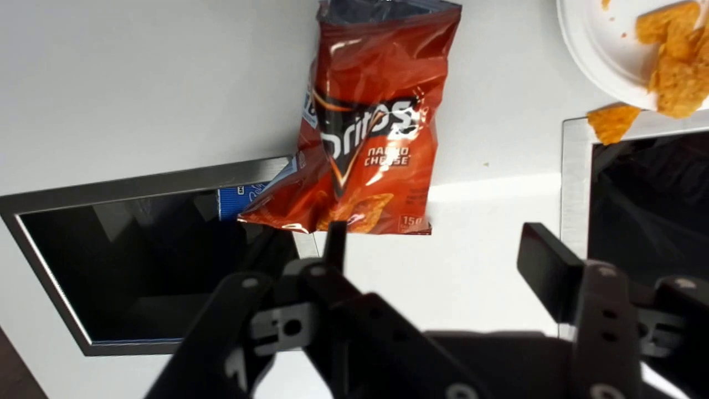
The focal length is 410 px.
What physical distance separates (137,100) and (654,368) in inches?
13.08

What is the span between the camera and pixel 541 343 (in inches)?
3.67

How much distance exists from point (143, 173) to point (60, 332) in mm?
243

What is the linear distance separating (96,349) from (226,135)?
304 millimetres

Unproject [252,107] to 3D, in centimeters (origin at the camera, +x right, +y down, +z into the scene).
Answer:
(-7.4, -6.6, 28.9)

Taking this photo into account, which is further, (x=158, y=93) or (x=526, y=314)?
(x=526, y=314)

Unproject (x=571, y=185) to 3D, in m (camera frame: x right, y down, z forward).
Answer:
(0.146, -0.011, 0.276)

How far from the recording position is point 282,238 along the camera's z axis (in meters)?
0.34

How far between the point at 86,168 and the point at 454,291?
0.32 meters

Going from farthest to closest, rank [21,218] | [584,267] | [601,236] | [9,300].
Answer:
[601,236] > [9,300] > [21,218] > [584,267]

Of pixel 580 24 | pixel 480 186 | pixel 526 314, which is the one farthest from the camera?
pixel 526 314

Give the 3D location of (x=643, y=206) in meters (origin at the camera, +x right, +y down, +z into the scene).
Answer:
(0.419, 0.009, 0.597)

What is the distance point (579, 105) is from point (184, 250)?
12.74 inches

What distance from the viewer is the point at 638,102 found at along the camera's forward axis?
9.31 inches

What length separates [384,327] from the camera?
89mm

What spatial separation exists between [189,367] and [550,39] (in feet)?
0.83

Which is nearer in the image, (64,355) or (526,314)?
(526,314)

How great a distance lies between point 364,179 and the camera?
25.9 cm

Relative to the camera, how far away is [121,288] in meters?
0.39

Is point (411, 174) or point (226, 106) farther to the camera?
point (226, 106)

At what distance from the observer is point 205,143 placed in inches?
12.11

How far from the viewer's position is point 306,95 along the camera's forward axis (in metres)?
0.28

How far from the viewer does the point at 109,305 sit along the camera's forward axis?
403 mm
